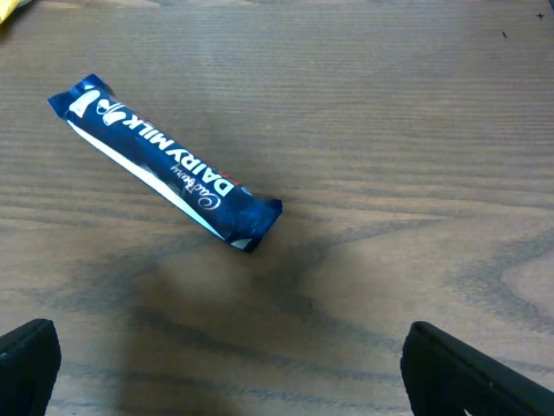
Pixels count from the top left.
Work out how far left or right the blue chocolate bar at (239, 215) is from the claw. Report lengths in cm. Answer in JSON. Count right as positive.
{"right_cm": 0.7}
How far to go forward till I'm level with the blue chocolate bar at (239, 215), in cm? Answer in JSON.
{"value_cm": 9.9}
